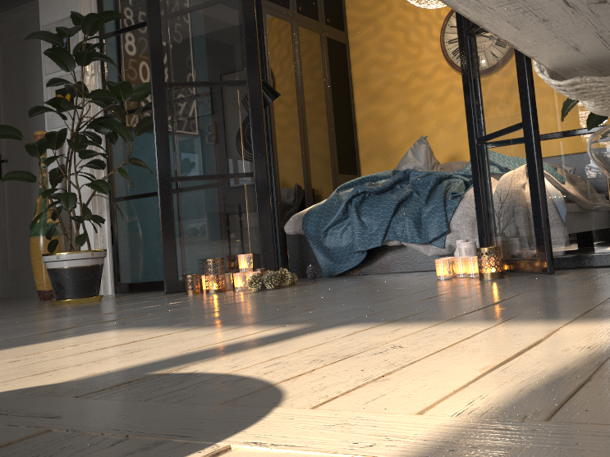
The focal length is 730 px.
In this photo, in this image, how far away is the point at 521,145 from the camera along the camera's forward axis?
3150mm

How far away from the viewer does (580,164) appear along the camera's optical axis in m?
3.35

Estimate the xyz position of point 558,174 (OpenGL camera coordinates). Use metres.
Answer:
(1.21, 0.26, -3.40)

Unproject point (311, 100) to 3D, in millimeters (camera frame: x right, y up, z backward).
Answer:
(58, 1122, -6311)

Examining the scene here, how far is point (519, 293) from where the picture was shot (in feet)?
7.90

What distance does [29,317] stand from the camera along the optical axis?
3.44 metres

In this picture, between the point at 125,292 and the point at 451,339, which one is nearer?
the point at 451,339

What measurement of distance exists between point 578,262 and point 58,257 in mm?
2758

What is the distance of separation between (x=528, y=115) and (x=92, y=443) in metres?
2.54

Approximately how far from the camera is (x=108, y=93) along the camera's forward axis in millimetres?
4339

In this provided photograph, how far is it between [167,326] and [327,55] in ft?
15.4

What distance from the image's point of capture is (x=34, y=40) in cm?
580

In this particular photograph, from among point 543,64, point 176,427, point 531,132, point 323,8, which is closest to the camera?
point 543,64

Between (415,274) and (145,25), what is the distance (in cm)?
244

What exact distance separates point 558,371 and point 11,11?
19.0 feet

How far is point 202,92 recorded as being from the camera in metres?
4.25

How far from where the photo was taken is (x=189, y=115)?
423 cm

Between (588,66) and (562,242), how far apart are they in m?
2.97

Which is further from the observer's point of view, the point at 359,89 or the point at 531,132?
the point at 359,89

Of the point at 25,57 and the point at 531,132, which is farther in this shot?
the point at 25,57

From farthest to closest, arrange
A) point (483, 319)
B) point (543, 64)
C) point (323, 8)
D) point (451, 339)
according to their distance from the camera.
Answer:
point (323, 8) > point (483, 319) > point (451, 339) > point (543, 64)

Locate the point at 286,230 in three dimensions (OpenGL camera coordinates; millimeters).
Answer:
(-124, -9, -4846)

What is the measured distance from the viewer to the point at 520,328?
5.21 feet
